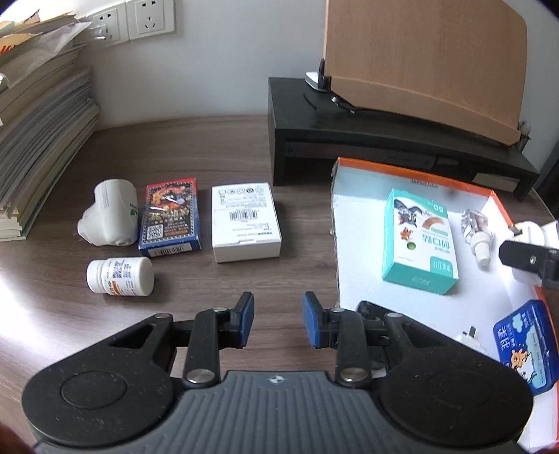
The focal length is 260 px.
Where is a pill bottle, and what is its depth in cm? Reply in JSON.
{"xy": [120, 276], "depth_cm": 17.8}
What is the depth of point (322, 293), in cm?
21.5
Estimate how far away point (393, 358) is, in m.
0.074
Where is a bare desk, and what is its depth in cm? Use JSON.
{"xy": [209, 147], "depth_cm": 34.9}
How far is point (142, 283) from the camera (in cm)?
18.4
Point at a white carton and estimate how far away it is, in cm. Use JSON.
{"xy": [244, 220], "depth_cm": 22.8}
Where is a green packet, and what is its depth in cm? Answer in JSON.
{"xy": [419, 241], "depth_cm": 21.3}
